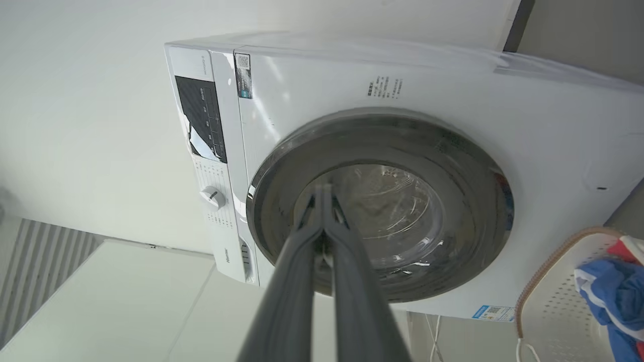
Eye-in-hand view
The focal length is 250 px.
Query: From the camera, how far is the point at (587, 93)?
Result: 0.330 m
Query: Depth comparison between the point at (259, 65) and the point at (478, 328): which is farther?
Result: the point at (478, 328)
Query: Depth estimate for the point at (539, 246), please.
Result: 0.489 m
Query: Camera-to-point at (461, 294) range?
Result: 0.603 m
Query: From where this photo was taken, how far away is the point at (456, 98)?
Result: 0.355 m
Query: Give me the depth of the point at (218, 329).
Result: 1.083 m
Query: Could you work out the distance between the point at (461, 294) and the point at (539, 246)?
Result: 0.211 m
